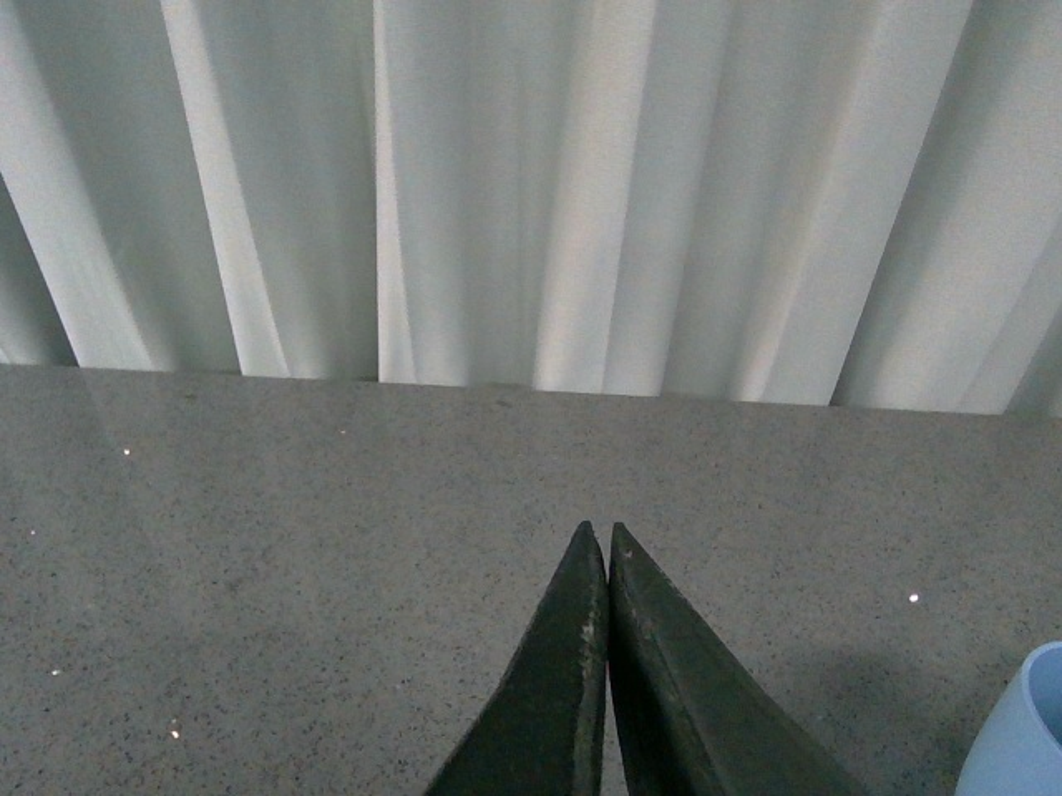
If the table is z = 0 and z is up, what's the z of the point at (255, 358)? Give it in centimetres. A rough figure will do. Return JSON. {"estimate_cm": 2}
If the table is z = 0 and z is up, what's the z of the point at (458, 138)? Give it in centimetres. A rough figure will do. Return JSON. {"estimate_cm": 23}
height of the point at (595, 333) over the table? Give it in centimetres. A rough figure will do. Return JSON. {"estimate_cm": 6}
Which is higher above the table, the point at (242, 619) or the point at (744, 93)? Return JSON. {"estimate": "point at (744, 93)"}
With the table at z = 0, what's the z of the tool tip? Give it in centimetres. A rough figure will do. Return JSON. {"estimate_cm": 26}
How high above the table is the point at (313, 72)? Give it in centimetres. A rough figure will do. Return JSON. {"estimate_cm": 27}
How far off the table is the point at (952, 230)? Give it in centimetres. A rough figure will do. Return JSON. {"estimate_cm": 18}
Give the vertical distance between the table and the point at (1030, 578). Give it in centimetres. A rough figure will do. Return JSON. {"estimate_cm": 0}
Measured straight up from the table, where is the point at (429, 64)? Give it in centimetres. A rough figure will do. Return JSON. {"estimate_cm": 28}
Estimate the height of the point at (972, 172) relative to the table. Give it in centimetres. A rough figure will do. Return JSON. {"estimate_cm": 23}
